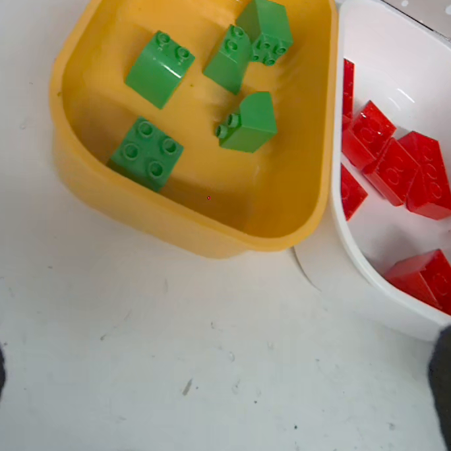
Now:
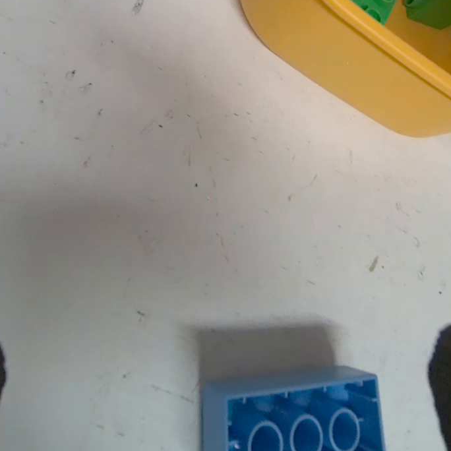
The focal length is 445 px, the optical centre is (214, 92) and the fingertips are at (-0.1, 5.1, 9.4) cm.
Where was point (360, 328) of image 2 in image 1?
out of view
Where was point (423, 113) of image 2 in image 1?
[213, 243]
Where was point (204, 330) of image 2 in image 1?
out of view
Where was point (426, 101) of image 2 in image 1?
[209, 236]
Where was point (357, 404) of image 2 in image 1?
out of view
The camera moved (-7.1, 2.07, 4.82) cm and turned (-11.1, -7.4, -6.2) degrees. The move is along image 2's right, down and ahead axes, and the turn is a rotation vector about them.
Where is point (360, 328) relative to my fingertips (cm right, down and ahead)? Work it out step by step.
Same point in image 1: out of view, so can't triangulate
Depth ≈ 19.8 cm
Right of the camera ≈ 6.5 cm
Down from the camera ≈ 9.8 cm
From the fingertips = (right, down, depth) - fingertips = (6.5, 9.8, 19.8) - (-0.1, 5.1, 9.4) = (6.6, 4.7, 10.4) cm
If I closed now, would that point be between the fingertips? no
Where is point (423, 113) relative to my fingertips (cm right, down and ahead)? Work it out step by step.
Same point in image 1: (213, 243)
Lens distortion: small
Without the rotation = (213, 243) rotated by (11.1, 7.4, 6.2) degrees = (258, 154)
Shift in x = 258 - 423 = -165 px
Pixels from centre = 258 - 214 = 44 px
Depth = (focal length * move right - pixels from centre * move ahead) / shift = (445 * (-7.1) - 44 * 4.82) / (-165) = (-3159.5 - 212.08) / (-165) = -3371.58 / (-165) = 20.4 cm
Right of the camera = (x - centre x) * depth / focal length = (423 - 214) * 20.4 / 445 = 9.6 cm
Down from the camera = (y - centre y) * depth / focal length = (113 - 92) * 20.4 / 445 = 1.0 cm
From the fingertips = (right, down, depth) - fingertips = (9.6, 1.0, 20.4) - (-0.1, 5.1, 9.4) = (9.7, -4.1, 11.0) cm
If I closed now, would that point be between the fingertips? no
